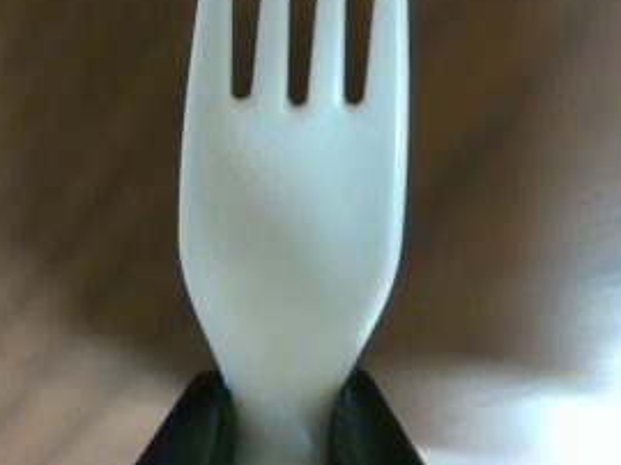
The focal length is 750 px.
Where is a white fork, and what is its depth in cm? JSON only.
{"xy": [290, 169], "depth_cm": 8.6}
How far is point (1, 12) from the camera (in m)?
0.09
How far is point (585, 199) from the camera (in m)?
0.09
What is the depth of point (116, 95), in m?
0.09
